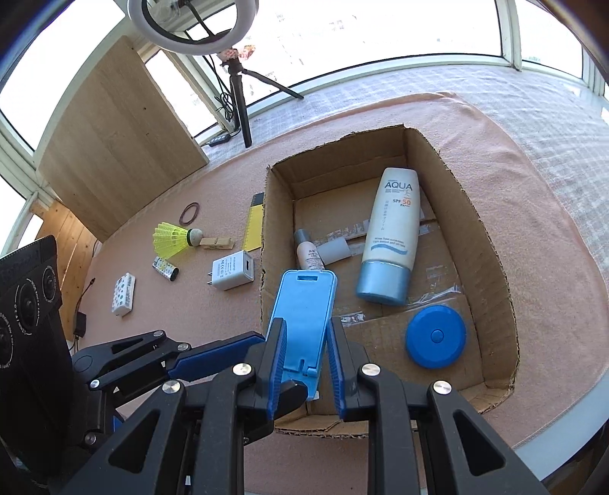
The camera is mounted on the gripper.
| depth of the white charger near (233, 270) (cm) | 25.7 |
| the cardboard box near (322, 189) vs the sunscreen tube near (390, 249) farther | cardboard box |
| the pale blue cap near (383, 282) range from camera (cm) | 18.0 |
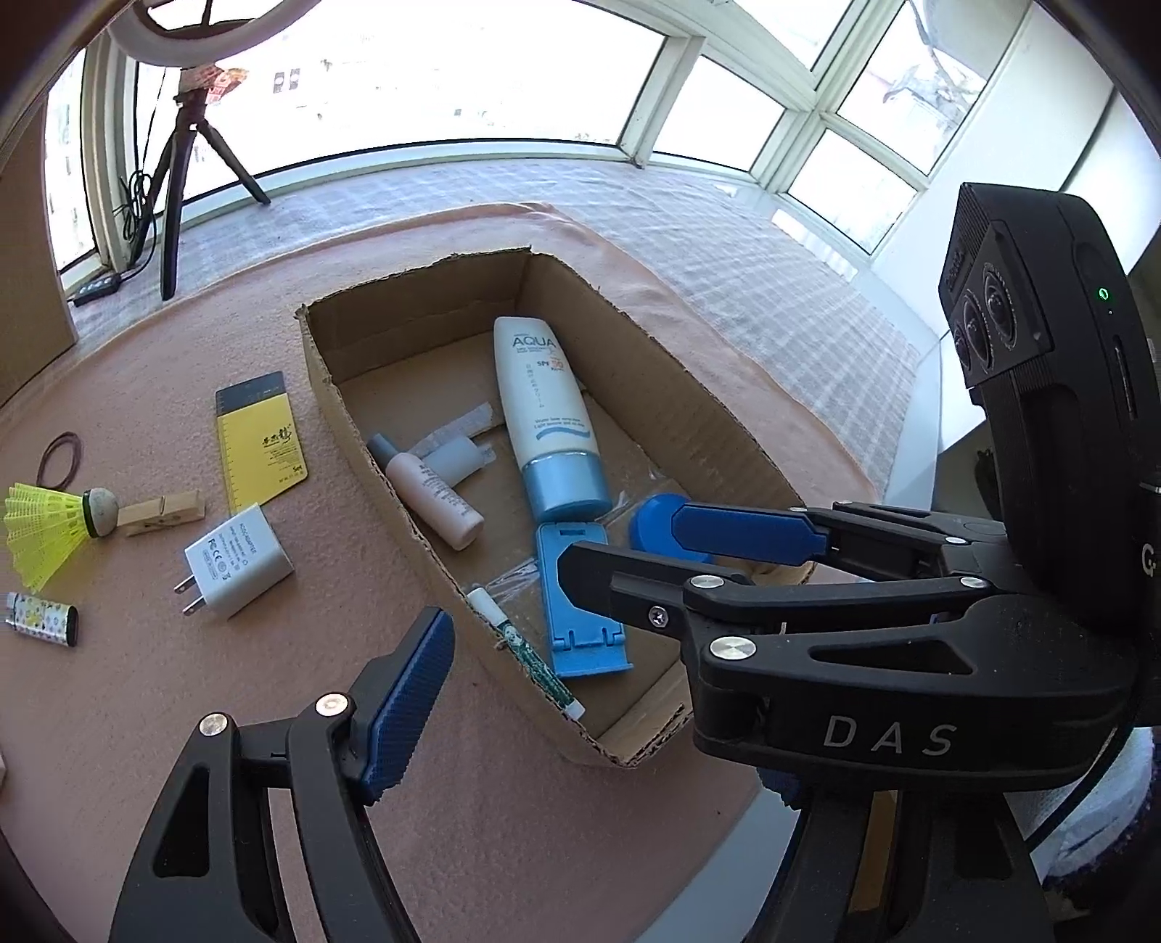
| depth of the white tube near (554, 443) (cm) | 22.7 |
| the pale blue cap near (566, 486) vs the cardboard box near (400, 348) farther | cardboard box |
